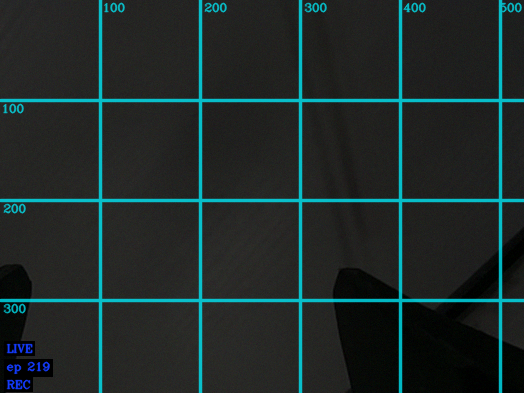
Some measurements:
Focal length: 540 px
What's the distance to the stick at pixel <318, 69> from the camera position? 8.2 inches
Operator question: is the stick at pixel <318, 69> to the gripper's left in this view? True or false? False
